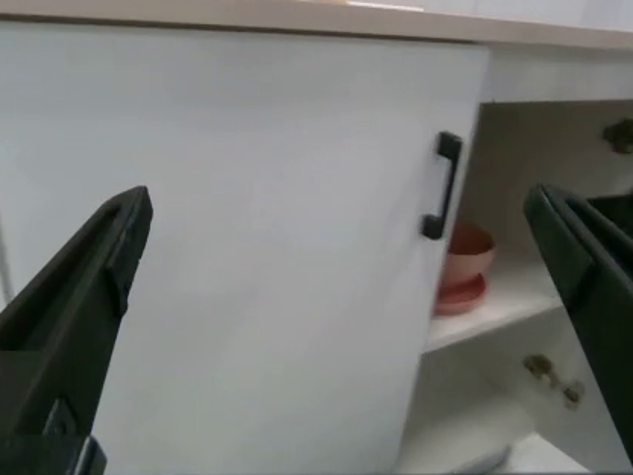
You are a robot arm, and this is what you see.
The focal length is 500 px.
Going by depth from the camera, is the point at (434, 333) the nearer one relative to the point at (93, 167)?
No
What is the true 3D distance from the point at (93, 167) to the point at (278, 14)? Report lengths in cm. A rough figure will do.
Approx. 15 centimeters
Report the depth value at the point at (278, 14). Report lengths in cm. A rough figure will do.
Approx. 30 centimeters
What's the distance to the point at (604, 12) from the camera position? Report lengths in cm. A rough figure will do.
Approx. 119 centimeters
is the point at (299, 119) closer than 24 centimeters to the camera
No
